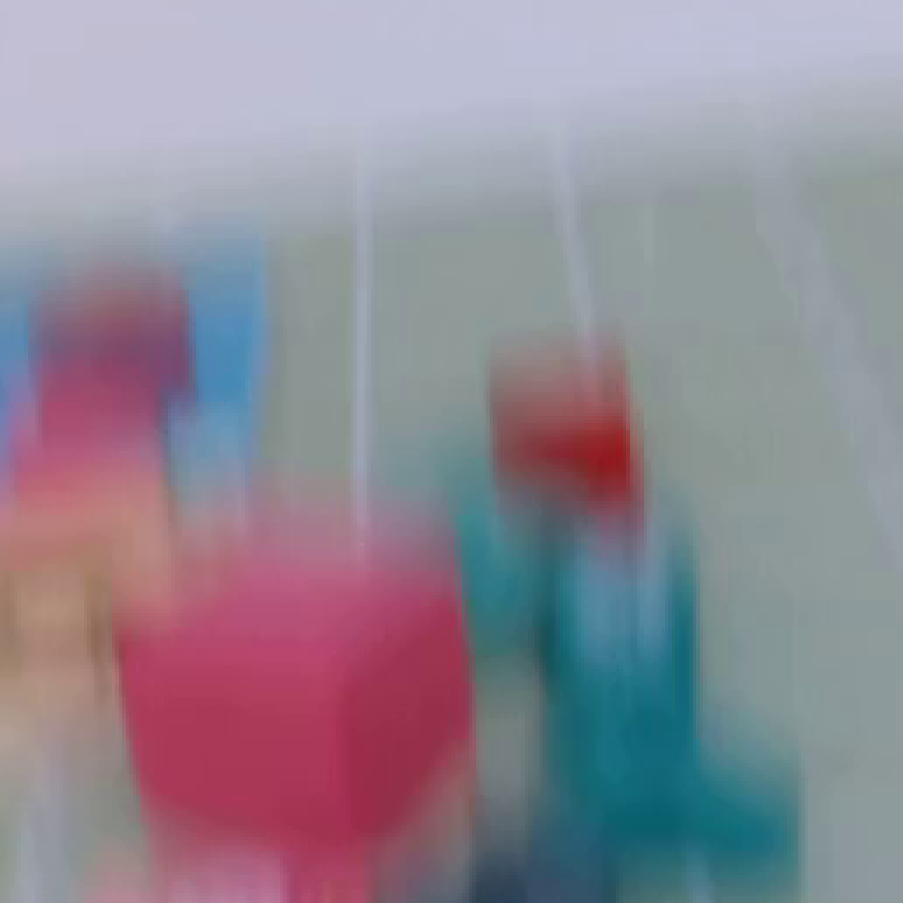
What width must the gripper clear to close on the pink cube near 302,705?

about 5 cm

